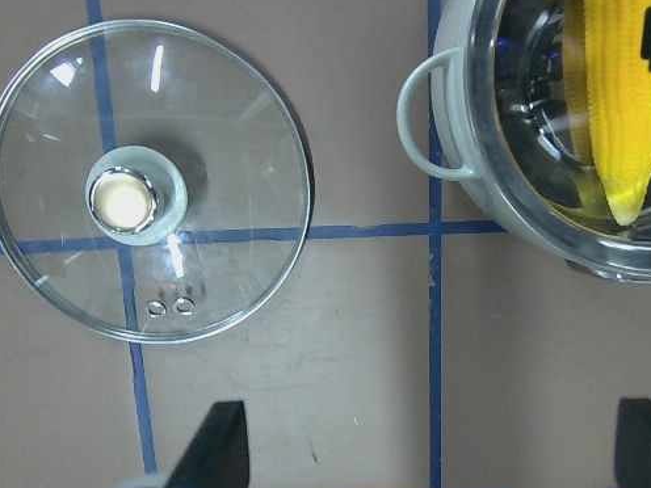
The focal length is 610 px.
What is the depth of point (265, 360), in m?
0.495
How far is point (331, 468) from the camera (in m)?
0.519
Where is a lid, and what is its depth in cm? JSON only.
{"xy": [148, 165], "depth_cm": 41.5}
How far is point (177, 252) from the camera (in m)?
0.471
